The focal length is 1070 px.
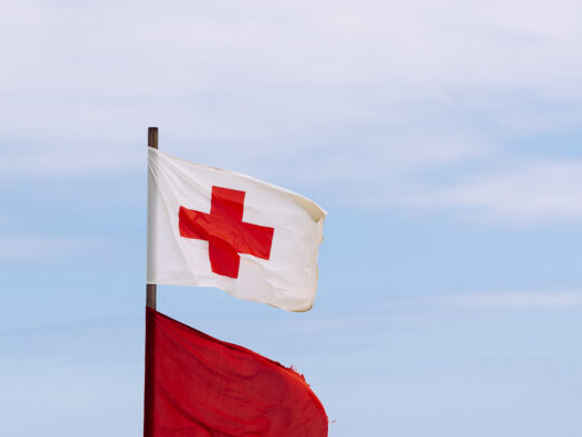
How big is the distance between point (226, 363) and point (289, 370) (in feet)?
3.30

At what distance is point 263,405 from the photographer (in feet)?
52.5

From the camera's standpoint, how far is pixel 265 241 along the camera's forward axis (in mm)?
16094

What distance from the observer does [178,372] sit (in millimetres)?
15736

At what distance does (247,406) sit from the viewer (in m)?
15.9

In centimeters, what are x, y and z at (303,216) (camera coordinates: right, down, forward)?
(18, -3, 1630)

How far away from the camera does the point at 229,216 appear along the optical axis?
52.4 ft

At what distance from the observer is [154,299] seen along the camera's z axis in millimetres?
15685

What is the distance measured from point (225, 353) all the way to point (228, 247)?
157 cm

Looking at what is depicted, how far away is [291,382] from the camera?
16080 millimetres

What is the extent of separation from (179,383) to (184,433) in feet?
2.46

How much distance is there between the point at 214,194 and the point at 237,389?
2.93m

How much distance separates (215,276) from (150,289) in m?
0.99

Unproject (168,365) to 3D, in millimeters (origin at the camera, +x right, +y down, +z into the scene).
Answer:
(-1805, 2170, 15735)

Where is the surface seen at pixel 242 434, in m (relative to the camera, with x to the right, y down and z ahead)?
(-0.72, 3.22, 15.97)

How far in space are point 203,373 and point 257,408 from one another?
99cm

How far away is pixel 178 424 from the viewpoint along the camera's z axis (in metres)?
15.8

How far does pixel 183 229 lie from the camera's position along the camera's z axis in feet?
51.8
